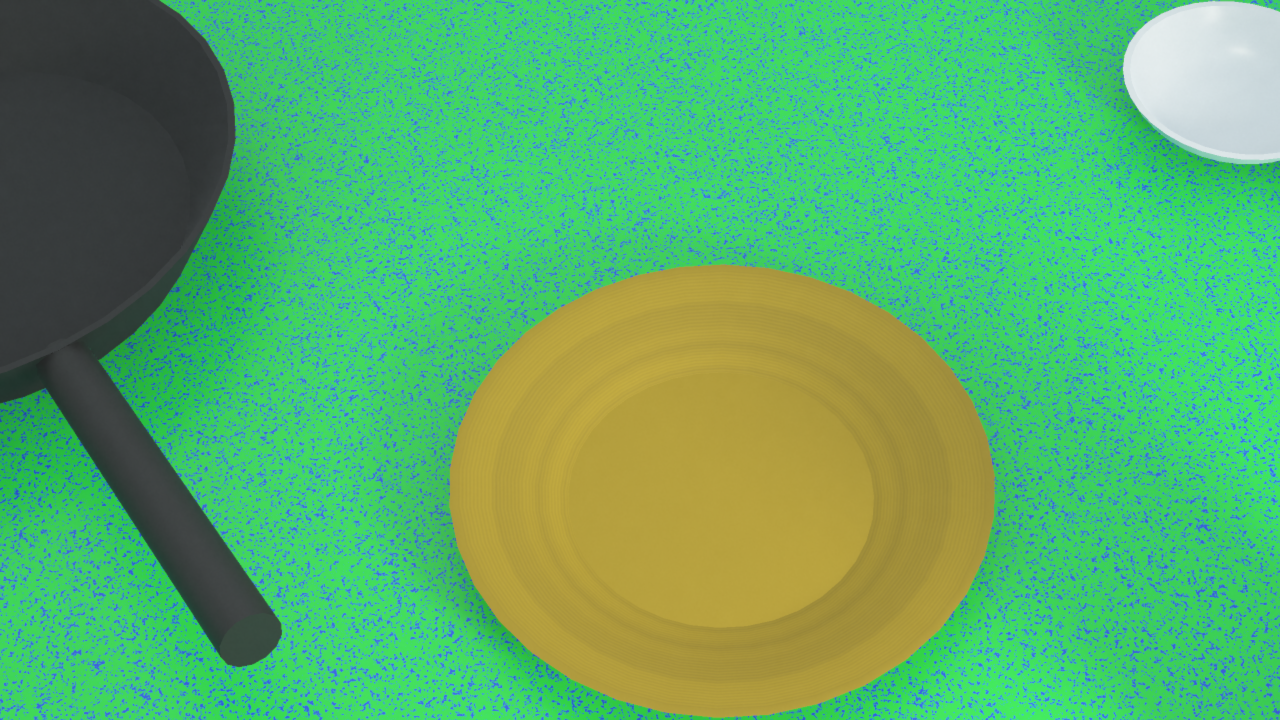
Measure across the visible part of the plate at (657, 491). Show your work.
Physical size ≈ 19.9 cm
Endpoints: (450, 491), (993, 491)
Apparent size = 993 - 450 = 543 px
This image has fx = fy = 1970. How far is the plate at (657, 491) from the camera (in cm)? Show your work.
Depth = focal length · physical size / apparent size = 1970 · 19.9 / 543 = 72.2 cm
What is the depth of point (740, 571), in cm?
72.1
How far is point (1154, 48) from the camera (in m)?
0.866
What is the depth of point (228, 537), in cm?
74.1
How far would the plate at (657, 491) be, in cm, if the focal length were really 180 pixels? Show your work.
Depth = focal length · physical size / apparent size = 180 · 19.9 / 543 = 6.6 cm
